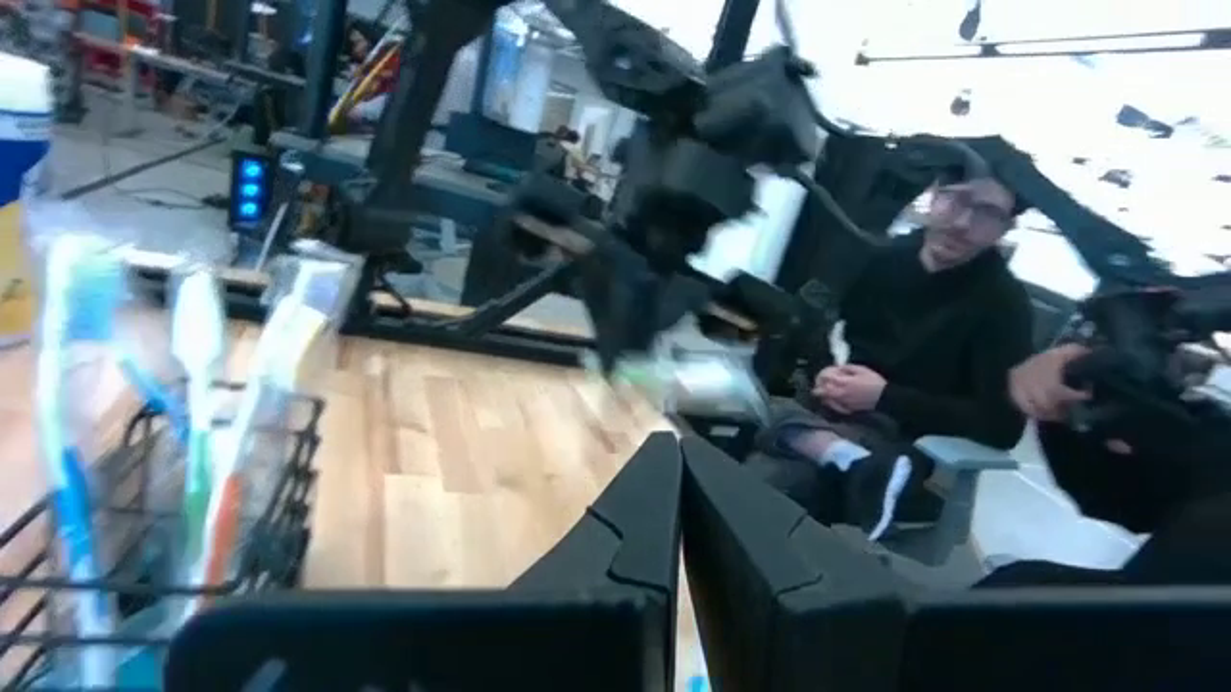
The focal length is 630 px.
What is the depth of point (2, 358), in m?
0.46
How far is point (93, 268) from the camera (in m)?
0.25
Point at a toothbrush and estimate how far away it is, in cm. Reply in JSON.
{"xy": [199, 289], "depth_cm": 26.9}
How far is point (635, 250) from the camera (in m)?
0.38
